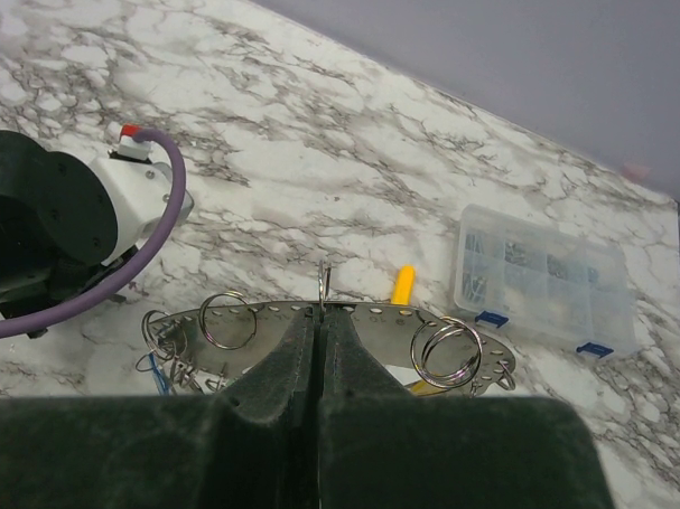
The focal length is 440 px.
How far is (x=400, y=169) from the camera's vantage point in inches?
22.82

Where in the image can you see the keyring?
(325, 282)

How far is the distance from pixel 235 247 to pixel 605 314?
0.408m

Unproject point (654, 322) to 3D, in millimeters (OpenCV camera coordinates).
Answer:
(390, 85, 532)

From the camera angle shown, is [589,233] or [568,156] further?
[568,156]

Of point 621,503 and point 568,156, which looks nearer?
point 621,503

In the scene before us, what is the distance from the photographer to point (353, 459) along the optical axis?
0.097 ft

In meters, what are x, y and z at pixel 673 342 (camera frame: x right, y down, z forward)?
(0.407, 0.108, 0.523)

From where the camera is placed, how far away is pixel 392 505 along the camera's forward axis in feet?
0.092

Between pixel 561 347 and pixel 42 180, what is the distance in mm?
487

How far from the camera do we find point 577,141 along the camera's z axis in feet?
2.210

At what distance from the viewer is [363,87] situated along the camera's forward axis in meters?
0.652

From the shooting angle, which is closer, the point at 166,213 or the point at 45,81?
the point at 166,213

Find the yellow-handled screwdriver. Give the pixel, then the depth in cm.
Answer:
[403,284], 47.0 cm

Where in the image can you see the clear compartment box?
(543,282)

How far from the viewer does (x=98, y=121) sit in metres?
0.521

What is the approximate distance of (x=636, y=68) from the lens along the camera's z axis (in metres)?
0.568

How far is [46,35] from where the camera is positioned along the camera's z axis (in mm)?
577

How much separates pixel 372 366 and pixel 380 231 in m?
0.434

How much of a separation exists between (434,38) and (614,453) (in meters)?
0.581
